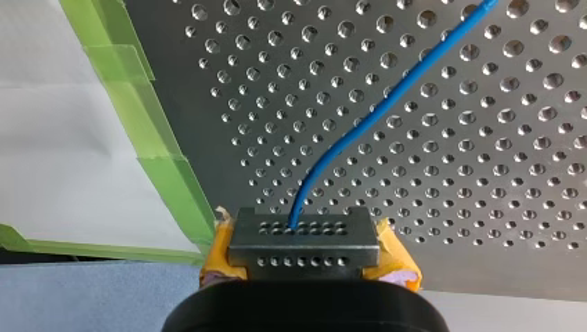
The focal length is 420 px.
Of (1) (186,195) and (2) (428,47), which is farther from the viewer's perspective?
(1) (186,195)

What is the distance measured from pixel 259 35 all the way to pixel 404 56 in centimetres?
8.2

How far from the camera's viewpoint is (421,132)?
0.258 m

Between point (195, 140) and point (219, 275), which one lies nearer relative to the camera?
point (219, 275)

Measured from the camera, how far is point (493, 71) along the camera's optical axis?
0.729ft

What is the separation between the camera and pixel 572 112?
226 mm

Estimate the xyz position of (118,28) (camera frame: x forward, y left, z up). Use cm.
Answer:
(25.8, 10.9, 9.2)

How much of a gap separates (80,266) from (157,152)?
0.811ft

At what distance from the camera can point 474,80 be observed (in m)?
0.227

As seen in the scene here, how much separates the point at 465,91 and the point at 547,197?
0.096m

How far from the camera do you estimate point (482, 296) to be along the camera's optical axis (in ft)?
1.187

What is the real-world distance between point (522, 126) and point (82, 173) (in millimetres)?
351

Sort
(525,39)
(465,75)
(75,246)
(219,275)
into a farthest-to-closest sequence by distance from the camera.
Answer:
(75,246) → (465,75) → (525,39) → (219,275)

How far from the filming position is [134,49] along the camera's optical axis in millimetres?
266

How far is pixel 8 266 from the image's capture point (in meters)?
0.508

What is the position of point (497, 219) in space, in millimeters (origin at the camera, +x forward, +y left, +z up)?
(293, -141, -29)

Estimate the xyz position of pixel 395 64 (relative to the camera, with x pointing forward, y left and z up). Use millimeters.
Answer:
(232, -56, 63)

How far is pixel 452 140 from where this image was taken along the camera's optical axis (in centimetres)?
25.7

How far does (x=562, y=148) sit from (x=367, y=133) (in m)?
0.112

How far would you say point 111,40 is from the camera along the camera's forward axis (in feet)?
0.872

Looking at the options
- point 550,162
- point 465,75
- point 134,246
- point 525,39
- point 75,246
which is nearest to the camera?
point 525,39

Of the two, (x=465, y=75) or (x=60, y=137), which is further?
(x=60, y=137)

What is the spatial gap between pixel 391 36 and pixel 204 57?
0.371ft
